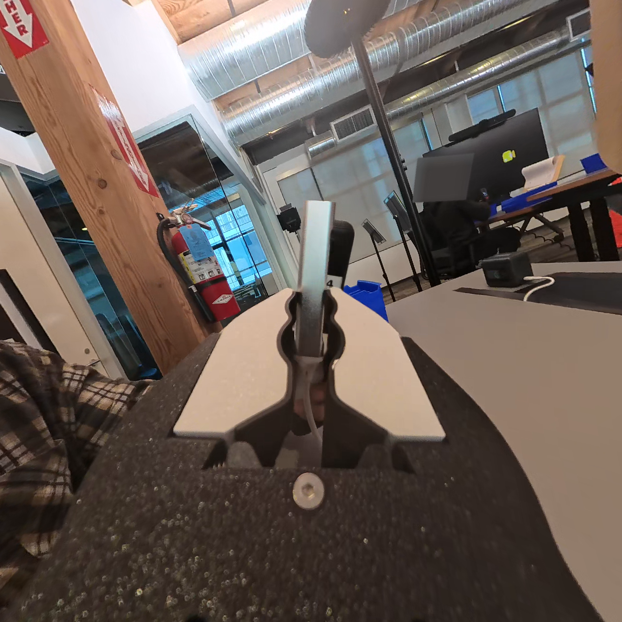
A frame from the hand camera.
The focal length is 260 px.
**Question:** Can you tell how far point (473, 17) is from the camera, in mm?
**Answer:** The depth of point (473, 17) is 2772 mm.

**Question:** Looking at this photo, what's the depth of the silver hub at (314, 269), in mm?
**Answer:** The silver hub at (314, 269) lies at roughly 138 mm from the camera.

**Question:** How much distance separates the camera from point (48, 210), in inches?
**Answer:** The z-distance from the camera to point (48, 210) is 88.1 in.

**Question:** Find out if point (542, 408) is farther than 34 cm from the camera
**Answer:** No

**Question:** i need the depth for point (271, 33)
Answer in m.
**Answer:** In this image, the depth of point (271, 33) is roughly 2.173 m.

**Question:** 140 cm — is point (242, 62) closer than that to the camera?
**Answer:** No

